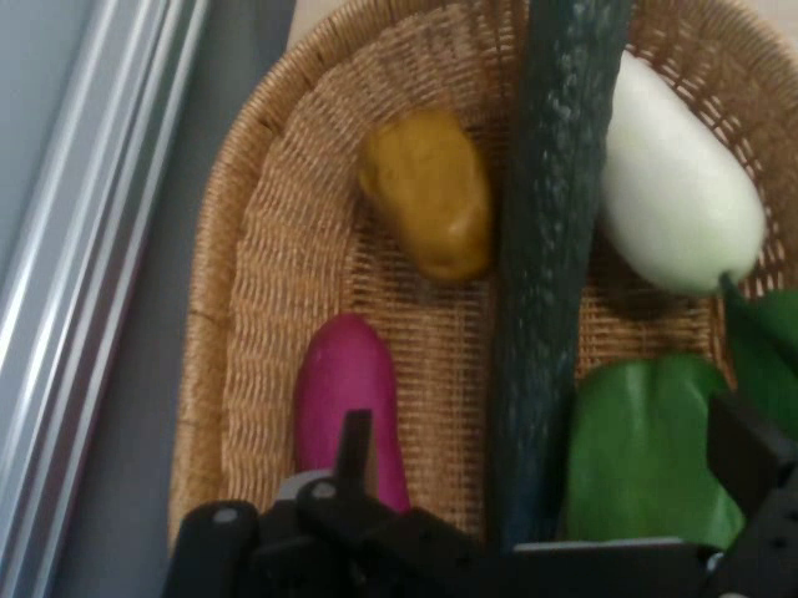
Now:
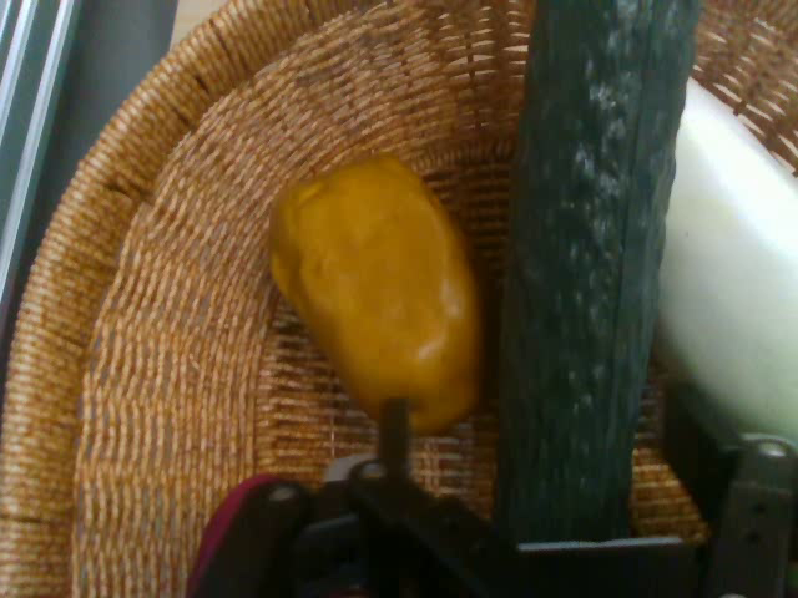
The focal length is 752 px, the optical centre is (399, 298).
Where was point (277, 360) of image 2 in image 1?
[356, 250]
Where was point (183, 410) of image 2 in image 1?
[294, 278]
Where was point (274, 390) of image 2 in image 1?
[354, 270]
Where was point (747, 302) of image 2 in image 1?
[655, 191]
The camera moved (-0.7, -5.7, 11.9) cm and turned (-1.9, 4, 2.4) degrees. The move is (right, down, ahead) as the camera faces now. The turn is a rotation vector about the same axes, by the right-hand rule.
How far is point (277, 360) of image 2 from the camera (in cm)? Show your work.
Match in image 1: (356, 250)
Lens distortion: small
Without the rotation = (356, 250) rotated by (1.9, -4, -2.4) degrees = (300, 227)
Disparity in y = 227 - 360 = -133 px
Pixels from centre = 227 - 298 = -71 px
Depth = (focal length × move down - pixels from centre × move ahead) / disparity = (752 × (-5.7) - (-71) × 11.9) / (-133) = (-4286.4 - (-844.9)) / (-133) = -3441.5 / (-133) = 25.9 cm
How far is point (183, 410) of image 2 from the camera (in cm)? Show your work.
Match in image 1: (294, 278)
Lens distortion: small
Without the rotation = (294, 278) rotated by (1.9, -4, -2.4) degrees = (238, 258)
Disparity in y = 258 - 410 = -152 px
Pixels from centre = 258 - 298 = -40 px
Depth = (focal length × move down - pixels from centre × move ahead) / disparity = (752 × (-5.7) - (-40) × 11.9) / (-152) = (-4286.4 - (-476)) / (-152) = -3810.4 / (-152) = 25.1 cm
